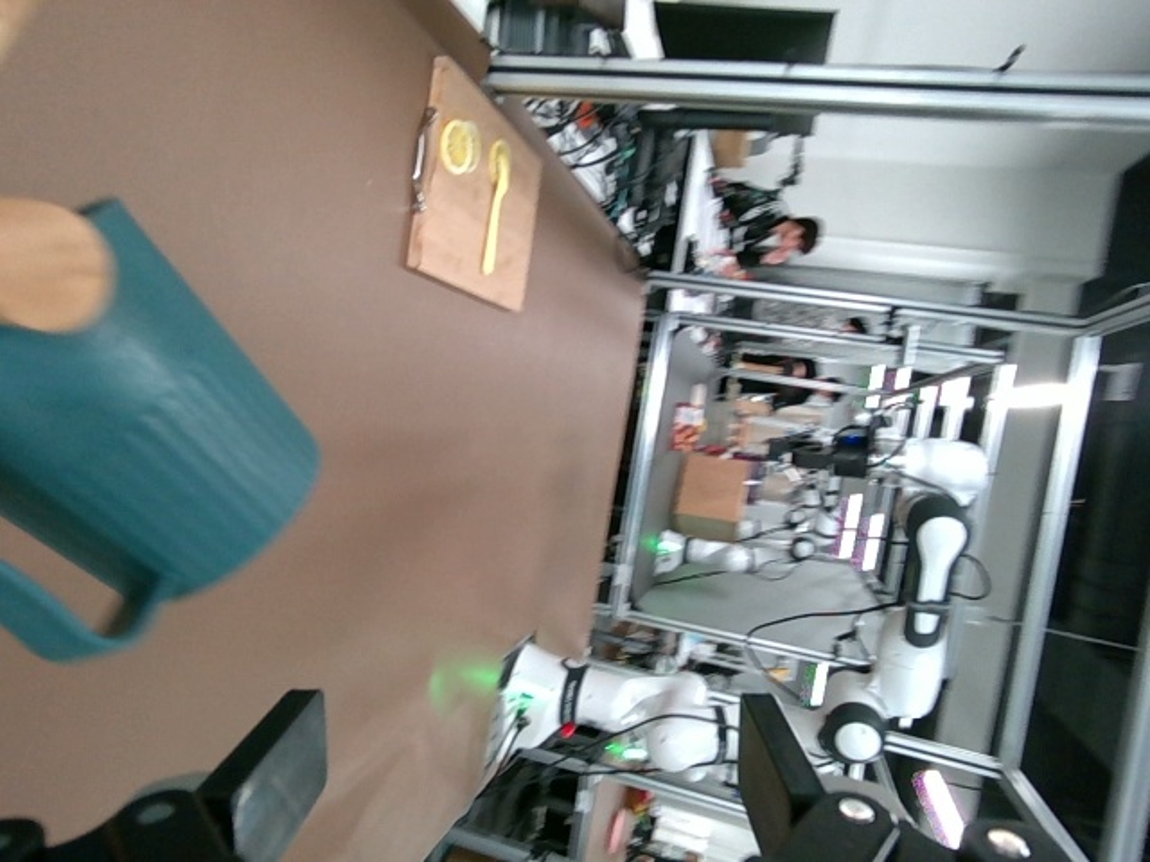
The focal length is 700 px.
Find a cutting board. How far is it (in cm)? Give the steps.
Pixel: (450, 232)
Edge pixels: (464, 290), (486, 95)
Span in pixels = √((486 - 464)² + (290 - 95)²) = 196 px
Real span ≈ 24.4 cm
Depth = focal length × real span / span in pixels = 700 × 24.4 / 196 = 87.1 cm
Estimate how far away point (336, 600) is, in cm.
75.8
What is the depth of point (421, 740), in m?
1.042
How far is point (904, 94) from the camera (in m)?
0.754
